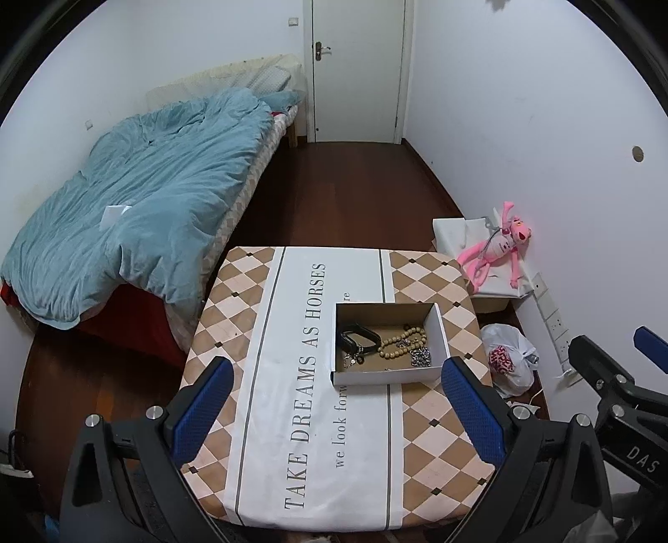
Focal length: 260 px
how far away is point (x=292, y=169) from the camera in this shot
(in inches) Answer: It's 72.8 inches away.
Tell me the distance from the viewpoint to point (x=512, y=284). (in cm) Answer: I'd estimate 84.1 centimetres.
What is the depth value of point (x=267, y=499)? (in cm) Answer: I'd say 27.0 centimetres.
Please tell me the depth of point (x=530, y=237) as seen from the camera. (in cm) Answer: It's about 78.1 centimetres away.
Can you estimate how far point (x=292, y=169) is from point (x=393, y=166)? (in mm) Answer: Somewhere around 828 millimetres.
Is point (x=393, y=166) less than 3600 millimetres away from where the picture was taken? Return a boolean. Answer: True
